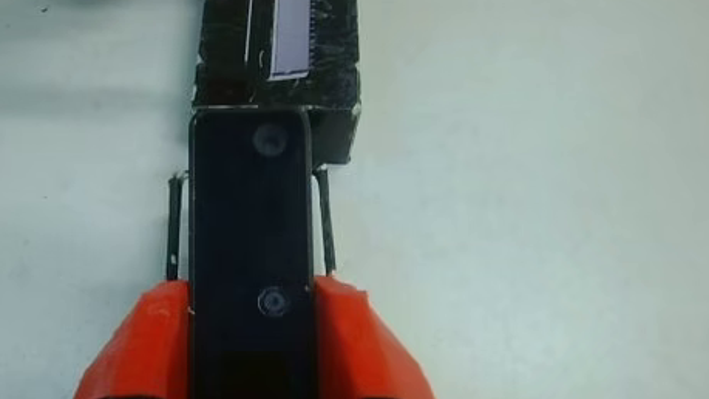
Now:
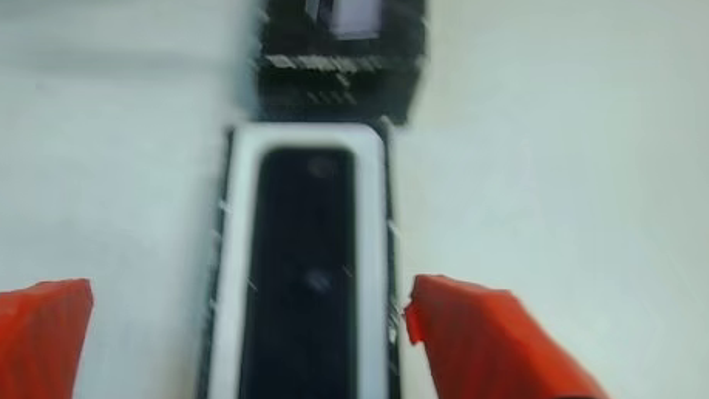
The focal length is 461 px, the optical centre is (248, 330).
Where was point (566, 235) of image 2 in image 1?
[498, 266]
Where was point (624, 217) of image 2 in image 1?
[553, 245]
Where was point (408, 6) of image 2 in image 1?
[340, 50]
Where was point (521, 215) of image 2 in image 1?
[456, 248]
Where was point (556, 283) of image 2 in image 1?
[489, 314]
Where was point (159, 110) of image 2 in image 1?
[105, 151]
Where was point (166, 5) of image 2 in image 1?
[106, 38]
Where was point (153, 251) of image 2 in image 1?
[105, 298]
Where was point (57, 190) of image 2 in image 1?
[6, 239]
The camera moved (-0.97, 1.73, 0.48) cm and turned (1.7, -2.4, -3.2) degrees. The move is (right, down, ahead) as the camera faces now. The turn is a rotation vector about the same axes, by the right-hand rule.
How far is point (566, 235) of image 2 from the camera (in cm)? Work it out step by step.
Same point in image 1: (498, 266)
Lens distortion: small
Corrected for the turn = (498, 266) rotated by (-1.7, 2.4, 3.2) degrees = (526, 293)
Shift in y = 293 - 235 = 58 px
Pixels from centre = 293 - 330 = -37 px
Depth = (focal length * move down - pixels from centre * move ahead) / shift = (461 * 1.73 - (-37) * 0.48) / 58 = (797.53 - (-17.76)) / 58 = 815.29 / 58 = 14.1 cm
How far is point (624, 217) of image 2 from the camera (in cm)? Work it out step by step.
Same point in image 1: (553, 245)
Lens distortion: small
Corrected for the turn = (553, 245) rotated by (-1.7, 2.4, 3.2) degrees = (584, 275)
Shift in y = 275 - 217 = 58 px
Pixels from centre = 275 - 330 = -55 px
Depth = (focal length * move down - pixels from centre * move ahead) / shift = (461 * 1.73 - (-55) * 0.48) / 58 = (797.53 - (-26.4)) / 58 = 823.93 / 58 = 14.2 cm
